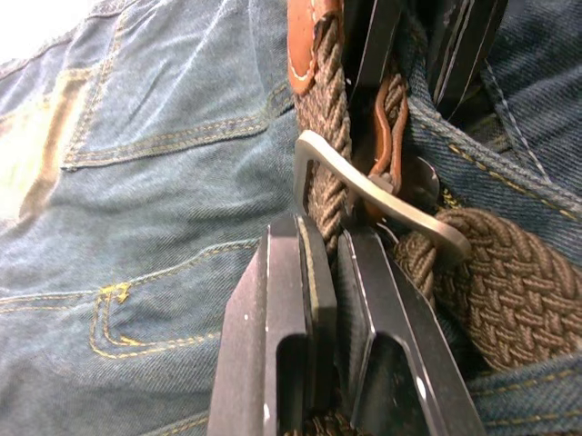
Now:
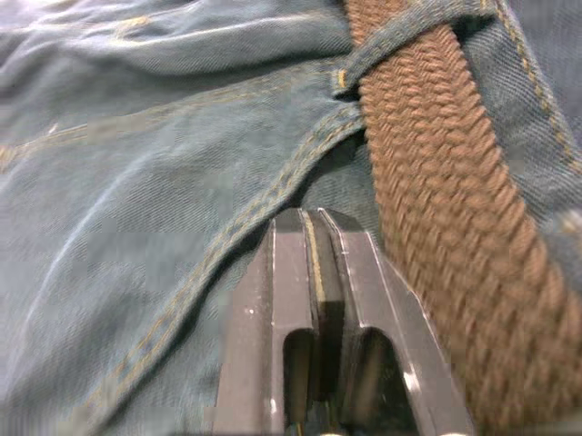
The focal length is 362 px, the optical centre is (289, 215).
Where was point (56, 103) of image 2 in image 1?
[53, 399]
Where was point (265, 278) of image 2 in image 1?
on the gripper
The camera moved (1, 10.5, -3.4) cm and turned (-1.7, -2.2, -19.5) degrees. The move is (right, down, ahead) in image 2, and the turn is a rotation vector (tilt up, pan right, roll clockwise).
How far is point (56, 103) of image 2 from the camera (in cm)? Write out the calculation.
Same point in image 1: (53, 399)
Lens distortion: small
Without the rotation = (53, 399) rotated by (1.7, 2.2, 19.5) degrees = (31, 298)
Parallax in y = 298 − 103 = 195 px
Pixels from centre = 298 − 215 = 83 px
Depth = (focal length × move down − pixels from centre × move ahead) ÷ parallax = (362 × 10.5 − 83 × (-3.4)) ÷ 195 = (3801 − (-282.2)) ÷ 195 = 4083.2 ÷ 195 = 20.9 cm
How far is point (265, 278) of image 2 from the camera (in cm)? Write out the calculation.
Same point in image 1: it moves with the camera, so can't triangulate
Estimated depth ≈ 6.4 cm
